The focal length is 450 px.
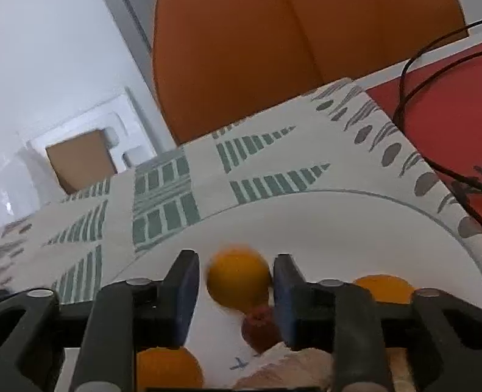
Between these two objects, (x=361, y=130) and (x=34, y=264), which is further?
(x=34, y=264)

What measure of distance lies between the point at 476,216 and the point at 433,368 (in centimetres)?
20.0

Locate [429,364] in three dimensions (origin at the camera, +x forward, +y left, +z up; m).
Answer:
(0.070, -0.032, -0.030)

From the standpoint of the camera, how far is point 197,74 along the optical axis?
24.68 inches

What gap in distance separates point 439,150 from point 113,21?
4.754ft

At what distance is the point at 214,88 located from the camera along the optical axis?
63.3 cm

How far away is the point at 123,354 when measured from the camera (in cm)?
6.9

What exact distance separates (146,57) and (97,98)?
0.247 meters

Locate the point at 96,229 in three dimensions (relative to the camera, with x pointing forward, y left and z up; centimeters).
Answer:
(38.7, 12.7, -3.1)

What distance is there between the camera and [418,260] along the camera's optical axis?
189mm

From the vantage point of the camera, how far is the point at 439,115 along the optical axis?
336 millimetres

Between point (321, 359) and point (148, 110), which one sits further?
point (148, 110)

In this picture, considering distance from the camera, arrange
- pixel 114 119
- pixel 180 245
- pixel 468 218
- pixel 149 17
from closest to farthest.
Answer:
pixel 468 218 → pixel 180 245 → pixel 149 17 → pixel 114 119

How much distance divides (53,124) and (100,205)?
1.370 meters

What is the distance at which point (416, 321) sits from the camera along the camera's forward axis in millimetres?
83

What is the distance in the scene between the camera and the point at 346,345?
7.4 cm

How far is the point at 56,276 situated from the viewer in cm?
35.0
